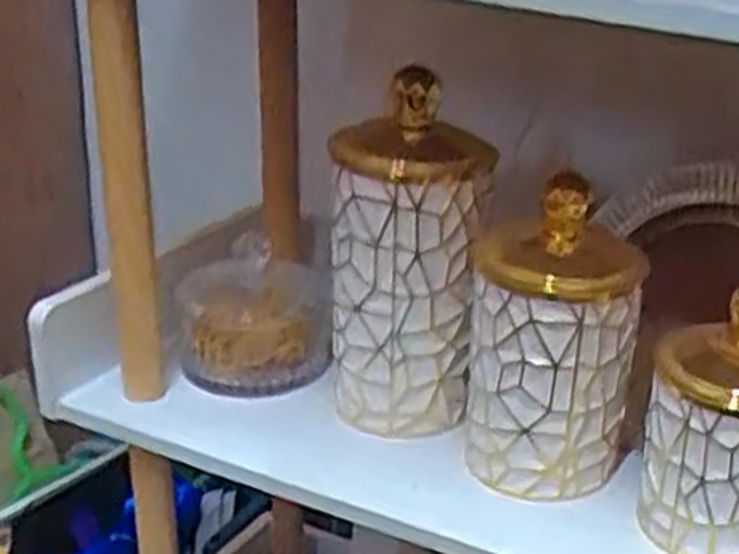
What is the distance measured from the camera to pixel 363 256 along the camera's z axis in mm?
676

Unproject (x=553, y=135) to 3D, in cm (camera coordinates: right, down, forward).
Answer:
(18.2, -14.0, 102.9)

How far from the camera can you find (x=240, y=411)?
2.435 feet

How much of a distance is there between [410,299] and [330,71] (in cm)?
26.6

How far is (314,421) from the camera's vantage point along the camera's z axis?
2.354 ft

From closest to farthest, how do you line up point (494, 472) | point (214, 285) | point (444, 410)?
point (494, 472)
point (444, 410)
point (214, 285)

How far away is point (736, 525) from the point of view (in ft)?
1.82

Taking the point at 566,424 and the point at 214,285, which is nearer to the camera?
the point at 566,424

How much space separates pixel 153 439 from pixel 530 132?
1.653 ft

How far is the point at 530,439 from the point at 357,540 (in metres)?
0.40

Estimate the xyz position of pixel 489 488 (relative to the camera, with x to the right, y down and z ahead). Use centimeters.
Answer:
(7.4, 13.2, 64.5)

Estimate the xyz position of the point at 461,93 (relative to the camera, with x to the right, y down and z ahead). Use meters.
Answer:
(0.092, -0.180, 1.042)

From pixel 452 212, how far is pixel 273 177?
0.29 metres

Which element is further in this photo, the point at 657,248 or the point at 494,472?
the point at 657,248

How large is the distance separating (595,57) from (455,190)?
26.0 cm

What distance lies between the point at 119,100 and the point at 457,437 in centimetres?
29.7

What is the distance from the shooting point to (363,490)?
0.64 meters

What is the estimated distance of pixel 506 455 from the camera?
63.2cm

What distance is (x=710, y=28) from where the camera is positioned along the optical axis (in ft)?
1.52

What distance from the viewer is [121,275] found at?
74.7 cm

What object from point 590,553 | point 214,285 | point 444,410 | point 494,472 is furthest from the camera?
point 214,285

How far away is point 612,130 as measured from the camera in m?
0.98
